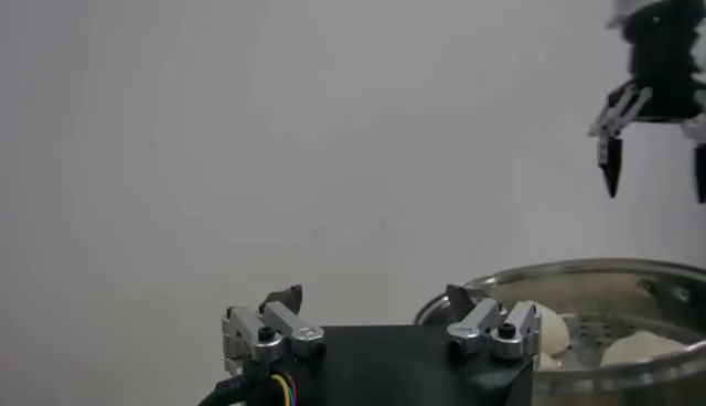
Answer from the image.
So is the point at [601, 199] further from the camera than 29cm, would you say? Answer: yes
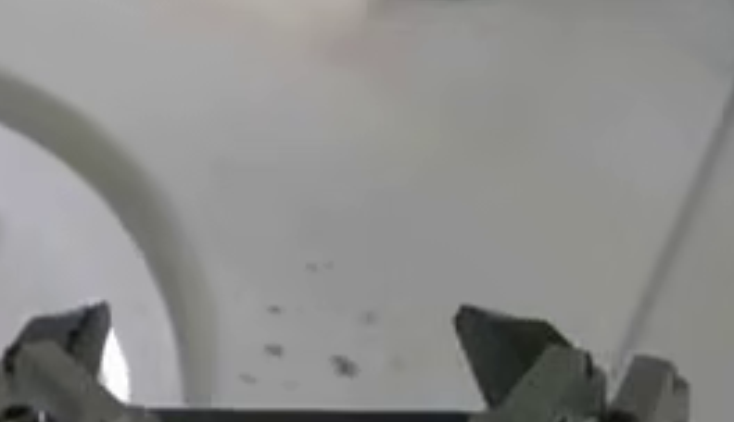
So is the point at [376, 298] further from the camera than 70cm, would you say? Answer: no
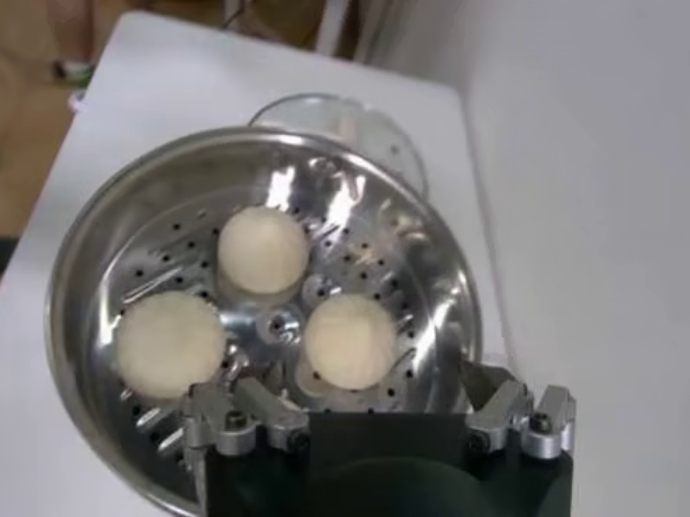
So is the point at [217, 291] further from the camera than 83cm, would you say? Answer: no
